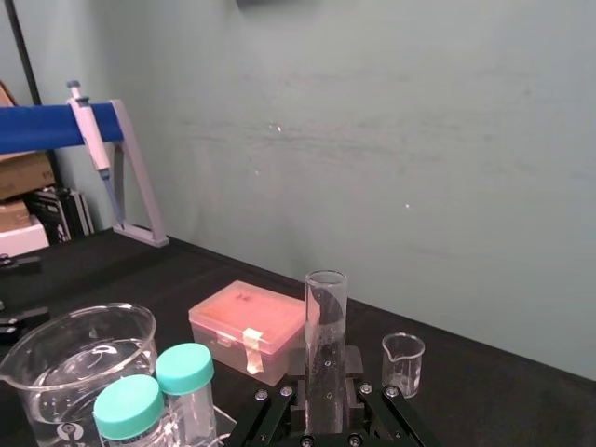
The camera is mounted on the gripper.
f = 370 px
Q: Seen from the camera, which is farther off, the stand at x=142, y=186 or pixel x=519, y=128?
A: the stand at x=142, y=186
B: pixel x=519, y=128
A: A
Q: If I'm looking through this camera, how far away is pixel x=482, y=225?
A: 107.1 centimeters
B: 65.5 centimeters
A: B
Q: Taking 30 centimeters as the threshold, is the pipette at x=94, y=143 beyond it from the camera?
A: Yes
B: No
A: A
Q: how far is it pixel x=519, y=128 to pixel x=480, y=369
A: 78.1 centimeters
B: 39.4 centimeters
C: 154.9 centimeters
A: B
Q: Which of pixel x=73, y=178 and pixel x=480, y=369 is the camera farther from?
A: pixel x=73, y=178
B: pixel x=480, y=369
A: A
